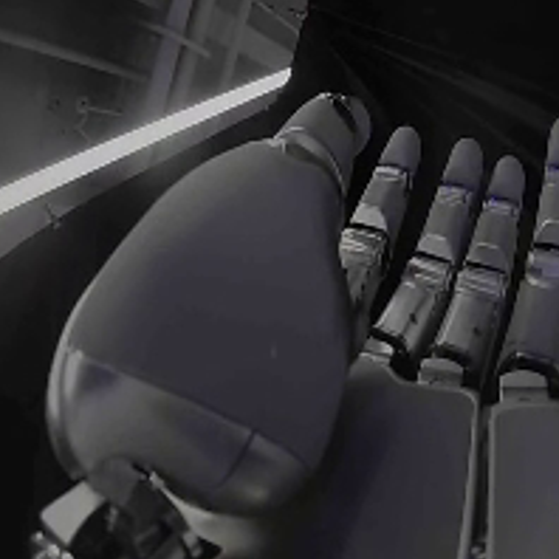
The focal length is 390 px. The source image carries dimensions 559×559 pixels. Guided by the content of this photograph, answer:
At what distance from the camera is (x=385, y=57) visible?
3.748ft

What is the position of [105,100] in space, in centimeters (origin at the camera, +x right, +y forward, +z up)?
(-107.8, 211.9, 82.5)

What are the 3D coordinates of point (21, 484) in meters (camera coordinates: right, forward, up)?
(-0.382, 0.515, -0.280)

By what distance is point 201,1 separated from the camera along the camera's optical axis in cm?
228.2

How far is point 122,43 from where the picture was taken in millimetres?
2011

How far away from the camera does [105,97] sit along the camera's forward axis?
2.11m

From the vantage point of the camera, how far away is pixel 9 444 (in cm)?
53.8

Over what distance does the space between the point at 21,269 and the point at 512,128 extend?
4.027 ft

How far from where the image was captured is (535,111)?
89.4 centimetres

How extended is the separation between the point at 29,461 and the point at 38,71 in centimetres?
184.3

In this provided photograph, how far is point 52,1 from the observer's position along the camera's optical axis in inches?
60.75

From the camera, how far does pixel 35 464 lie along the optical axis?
53.8 centimetres

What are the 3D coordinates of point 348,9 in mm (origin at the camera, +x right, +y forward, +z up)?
(264, 1261, 784)

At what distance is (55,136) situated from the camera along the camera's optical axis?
200.3 cm
